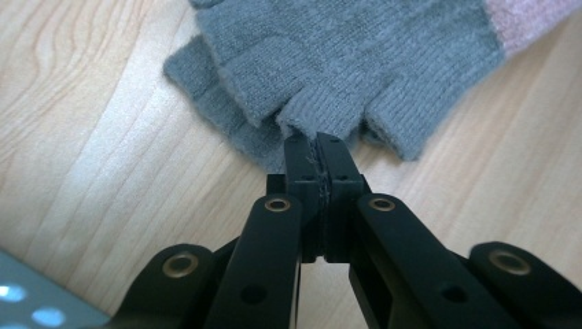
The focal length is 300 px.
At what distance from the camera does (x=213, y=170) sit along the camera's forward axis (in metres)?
0.129

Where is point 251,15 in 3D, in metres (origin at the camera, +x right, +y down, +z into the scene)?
(-0.015, -0.061, 0.121)

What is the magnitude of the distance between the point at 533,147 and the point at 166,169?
0.179 m

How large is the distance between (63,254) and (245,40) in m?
0.111

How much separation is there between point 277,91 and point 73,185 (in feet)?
0.304

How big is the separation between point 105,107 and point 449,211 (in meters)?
0.163

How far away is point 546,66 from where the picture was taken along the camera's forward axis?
159 mm

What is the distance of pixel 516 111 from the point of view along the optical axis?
6.00 inches

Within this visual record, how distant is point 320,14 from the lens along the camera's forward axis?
12.4 centimetres

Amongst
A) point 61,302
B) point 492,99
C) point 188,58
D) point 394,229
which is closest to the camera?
point 394,229

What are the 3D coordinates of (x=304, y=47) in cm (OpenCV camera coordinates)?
(0.6, -4.7, 12.0)

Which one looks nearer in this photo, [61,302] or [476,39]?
[61,302]

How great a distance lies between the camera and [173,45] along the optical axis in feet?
0.444

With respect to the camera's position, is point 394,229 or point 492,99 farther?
point 492,99

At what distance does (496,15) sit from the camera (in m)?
0.139

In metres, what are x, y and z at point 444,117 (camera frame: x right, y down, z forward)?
(0.071, -0.022, 0.136)

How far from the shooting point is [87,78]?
128mm

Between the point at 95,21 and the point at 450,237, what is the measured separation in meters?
0.190

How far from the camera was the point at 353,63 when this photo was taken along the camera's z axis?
129 mm

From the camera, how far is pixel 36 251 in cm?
11.6

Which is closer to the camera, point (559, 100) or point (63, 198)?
point (63, 198)

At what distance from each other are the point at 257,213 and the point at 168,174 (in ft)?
0.227

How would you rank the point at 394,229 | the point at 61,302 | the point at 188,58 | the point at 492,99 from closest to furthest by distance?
the point at 394,229 → the point at 61,302 → the point at 188,58 → the point at 492,99
